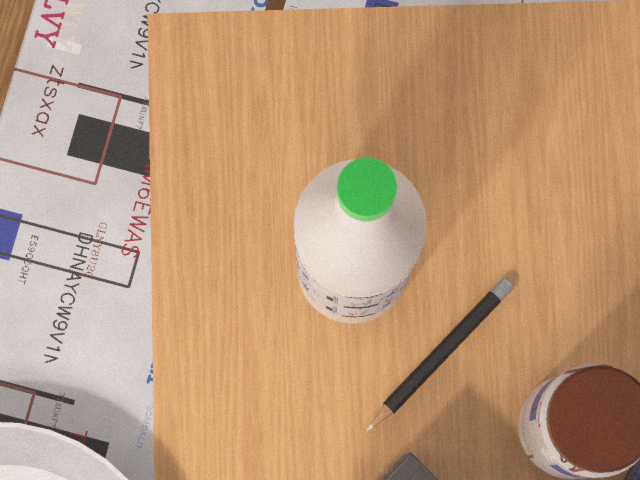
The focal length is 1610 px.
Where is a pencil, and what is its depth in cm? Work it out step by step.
Location: (443, 350)
Edge pixels: (366, 430), (509, 281)
Apparent size = √((509 − 366)² + (430 − 281)²) = 207 px
Physical size ≈ 14.0 cm
Distance = focal length × physical size ÷ apparent size = 1610 × 14.0 ÷ 207 = 108.9 cm
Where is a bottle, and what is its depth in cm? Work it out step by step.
Location: (357, 239)
Edge pixels: (295, 211), (413, 266)
Apparent size = √((413 − 295)² + (266 − 211)²) = 130 px
Physical size ≈ 7.4 cm
Distance = focal length × physical size ÷ apparent size = 1610 × 7.4 ÷ 130 = 91.6 cm
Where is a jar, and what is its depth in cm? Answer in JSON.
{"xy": [583, 423], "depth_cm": 95.6}
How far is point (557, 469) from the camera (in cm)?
101.2
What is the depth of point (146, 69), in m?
1.124
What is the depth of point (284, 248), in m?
1.105
